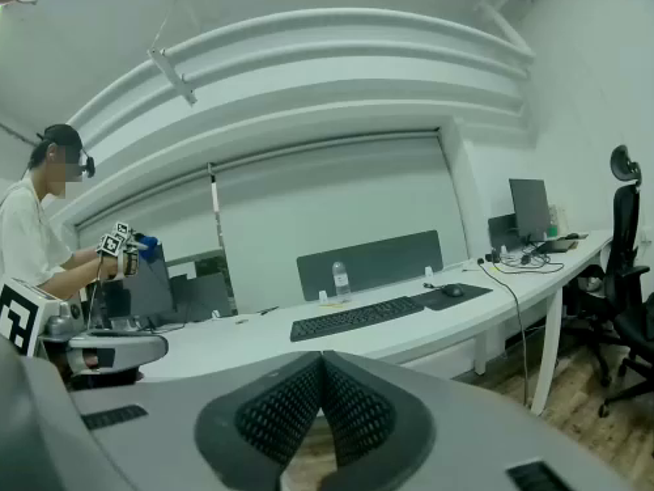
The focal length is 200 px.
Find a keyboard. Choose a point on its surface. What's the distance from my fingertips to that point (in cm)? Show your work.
Where the fingertips would meet: at (316, 346), depth ≈ 10.7 cm
Keyboard: at (386, 310), depth ≈ 63.4 cm
Ahead = object depth − fingertip depth = 63.4 − 10.7 = 52.7 cm
Right of the fingertips ≈ 20.1 cm
Down from the fingertips ≈ 14.1 cm
Total distance = √(ahead² + right² + down²) = √(52.7² + 20.1² + 14.1²) = 58.1 cm
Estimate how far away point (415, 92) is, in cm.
107.8
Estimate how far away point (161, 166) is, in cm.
103.1
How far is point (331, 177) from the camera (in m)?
1.267
